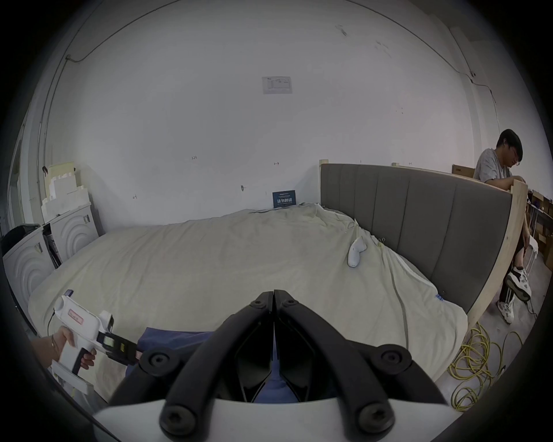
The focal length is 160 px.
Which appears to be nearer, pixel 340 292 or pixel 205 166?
pixel 340 292

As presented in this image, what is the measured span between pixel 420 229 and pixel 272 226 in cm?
65.8

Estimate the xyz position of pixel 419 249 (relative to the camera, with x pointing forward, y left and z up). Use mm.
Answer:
(350, -412, -79)

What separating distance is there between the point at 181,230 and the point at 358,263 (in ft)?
3.244

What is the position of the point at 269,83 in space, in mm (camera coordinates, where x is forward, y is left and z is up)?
(945, 53, 1036)

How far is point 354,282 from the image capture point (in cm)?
40.6

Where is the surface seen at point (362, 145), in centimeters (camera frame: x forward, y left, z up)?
(119.5, -74.4, 66.0)

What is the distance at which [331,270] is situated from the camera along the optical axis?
0.467 meters

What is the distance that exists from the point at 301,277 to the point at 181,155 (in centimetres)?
118.2

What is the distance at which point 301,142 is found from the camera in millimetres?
1136

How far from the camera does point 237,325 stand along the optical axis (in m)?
0.065

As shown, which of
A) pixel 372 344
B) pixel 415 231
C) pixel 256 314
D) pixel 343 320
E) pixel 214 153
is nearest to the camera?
pixel 256 314

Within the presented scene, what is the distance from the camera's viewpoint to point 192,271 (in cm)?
51.7

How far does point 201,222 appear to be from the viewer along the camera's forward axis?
1057 millimetres

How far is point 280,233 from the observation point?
2.461ft

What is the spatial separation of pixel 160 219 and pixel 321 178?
133.0 cm

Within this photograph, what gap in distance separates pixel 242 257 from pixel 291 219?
0.416 m

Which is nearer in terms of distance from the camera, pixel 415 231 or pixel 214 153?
pixel 415 231

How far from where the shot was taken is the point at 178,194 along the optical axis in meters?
1.124

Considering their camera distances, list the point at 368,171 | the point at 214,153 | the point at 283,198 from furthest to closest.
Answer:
the point at 283,198 > the point at 214,153 > the point at 368,171

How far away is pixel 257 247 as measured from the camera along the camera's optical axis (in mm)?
648

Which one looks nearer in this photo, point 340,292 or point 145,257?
point 340,292

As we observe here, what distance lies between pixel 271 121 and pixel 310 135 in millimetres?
315
